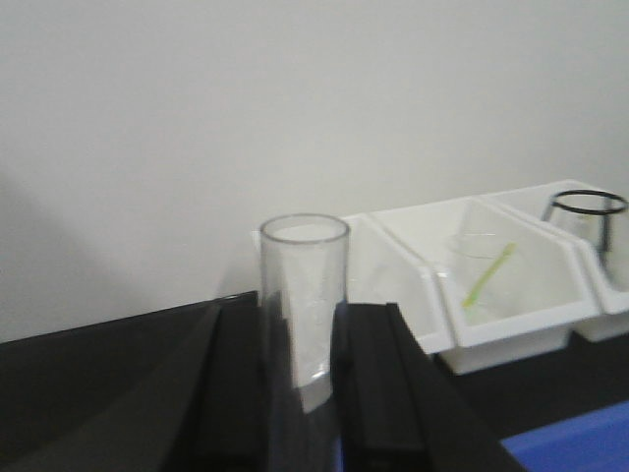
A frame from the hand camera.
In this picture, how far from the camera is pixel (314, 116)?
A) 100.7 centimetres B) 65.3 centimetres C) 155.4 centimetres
B
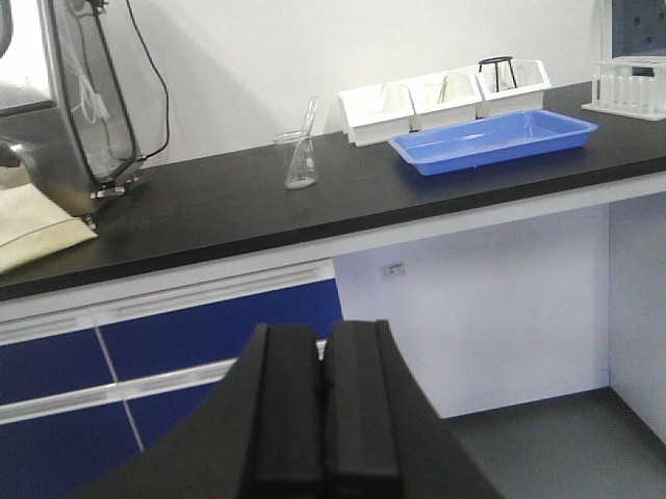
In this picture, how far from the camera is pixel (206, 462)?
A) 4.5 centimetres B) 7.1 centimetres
B
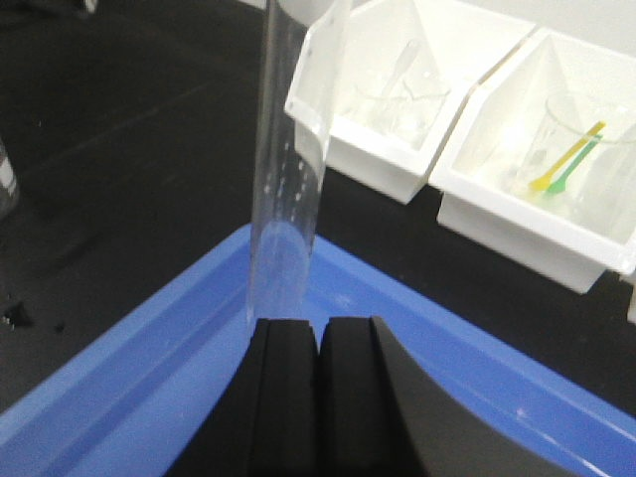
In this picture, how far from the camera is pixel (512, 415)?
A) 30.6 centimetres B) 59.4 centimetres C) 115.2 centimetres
A
